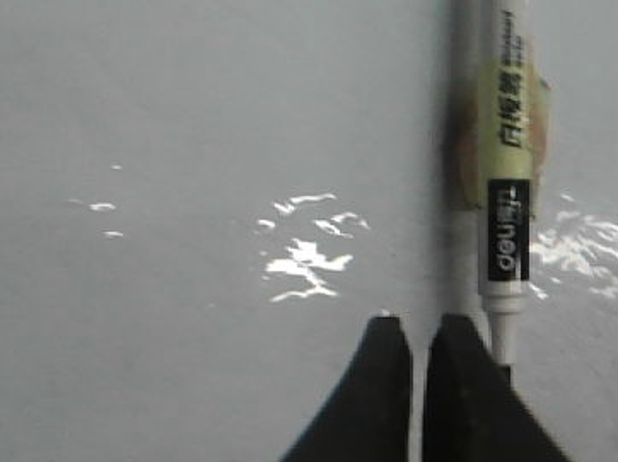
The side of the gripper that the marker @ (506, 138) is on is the right.
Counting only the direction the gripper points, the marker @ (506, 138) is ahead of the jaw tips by 5 in.
